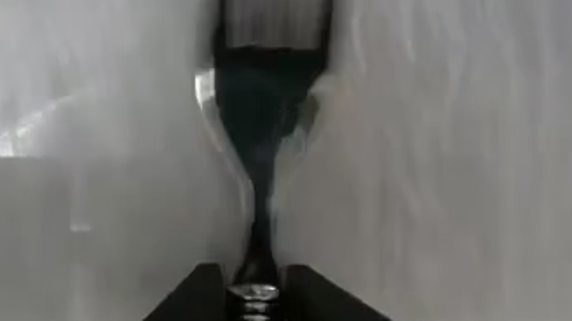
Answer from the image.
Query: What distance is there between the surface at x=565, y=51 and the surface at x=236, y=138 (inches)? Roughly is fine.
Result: Approximately 3 in.
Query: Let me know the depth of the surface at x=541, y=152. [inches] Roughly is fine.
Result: Approximately 5 in.
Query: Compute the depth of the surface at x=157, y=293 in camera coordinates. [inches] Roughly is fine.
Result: Approximately 5 in.
